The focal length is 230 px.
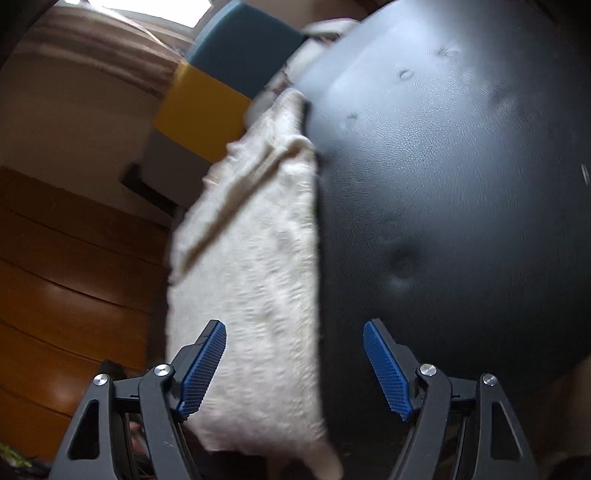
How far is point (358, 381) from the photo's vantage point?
125 millimetres

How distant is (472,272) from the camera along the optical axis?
0.10 m

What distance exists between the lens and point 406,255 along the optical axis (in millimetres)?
134

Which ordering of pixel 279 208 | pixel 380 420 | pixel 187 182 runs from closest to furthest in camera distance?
pixel 380 420 → pixel 279 208 → pixel 187 182

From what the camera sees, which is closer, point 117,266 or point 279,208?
point 279,208

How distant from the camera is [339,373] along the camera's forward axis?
0.14 m

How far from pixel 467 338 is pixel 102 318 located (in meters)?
1.61

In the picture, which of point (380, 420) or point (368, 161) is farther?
point (368, 161)

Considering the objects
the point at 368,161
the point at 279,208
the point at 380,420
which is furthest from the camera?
the point at 279,208

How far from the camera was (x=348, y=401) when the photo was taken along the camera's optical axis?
4.82 inches

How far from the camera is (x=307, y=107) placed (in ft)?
1.11

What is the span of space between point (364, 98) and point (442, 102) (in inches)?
4.17

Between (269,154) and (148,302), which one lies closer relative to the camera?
(269,154)

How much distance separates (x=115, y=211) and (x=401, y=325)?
6.554 feet

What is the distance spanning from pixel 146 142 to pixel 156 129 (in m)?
0.29

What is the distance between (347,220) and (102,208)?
1963 mm

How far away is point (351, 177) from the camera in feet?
0.65

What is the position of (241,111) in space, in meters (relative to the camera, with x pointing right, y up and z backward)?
(-0.240, 0.588, -0.921)

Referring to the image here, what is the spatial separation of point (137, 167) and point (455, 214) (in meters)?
1.66

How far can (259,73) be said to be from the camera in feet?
2.64

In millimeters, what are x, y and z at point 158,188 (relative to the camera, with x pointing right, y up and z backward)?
(-818, 328, -1205)

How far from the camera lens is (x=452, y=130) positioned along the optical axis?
130 millimetres

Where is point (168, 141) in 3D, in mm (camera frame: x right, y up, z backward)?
(-652, 528, -1004)
